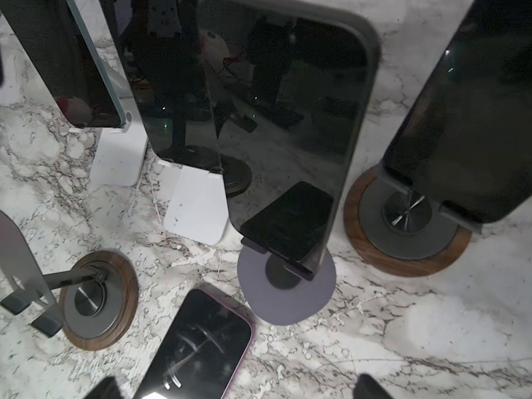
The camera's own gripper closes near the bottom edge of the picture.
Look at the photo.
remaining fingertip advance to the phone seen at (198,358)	125 mm
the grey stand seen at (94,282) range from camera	307 mm
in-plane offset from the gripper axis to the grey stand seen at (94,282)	148 mm left / 96 mm down
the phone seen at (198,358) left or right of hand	left
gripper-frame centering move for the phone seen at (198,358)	35 mm left / 127 mm down
